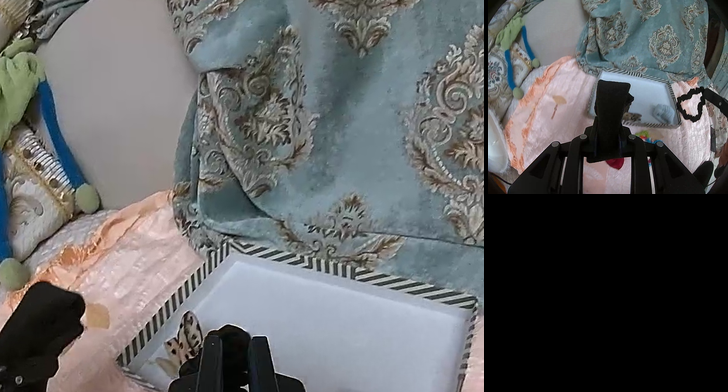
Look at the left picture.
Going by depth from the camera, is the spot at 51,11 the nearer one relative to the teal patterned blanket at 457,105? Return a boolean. False
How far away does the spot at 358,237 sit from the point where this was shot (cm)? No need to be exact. Depth: 44cm.
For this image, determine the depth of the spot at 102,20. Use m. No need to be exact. That's 0.67m.
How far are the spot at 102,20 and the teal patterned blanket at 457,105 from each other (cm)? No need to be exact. Around 67cm, point to point.
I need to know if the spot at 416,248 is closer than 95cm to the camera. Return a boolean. True
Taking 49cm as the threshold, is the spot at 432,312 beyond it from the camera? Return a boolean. False
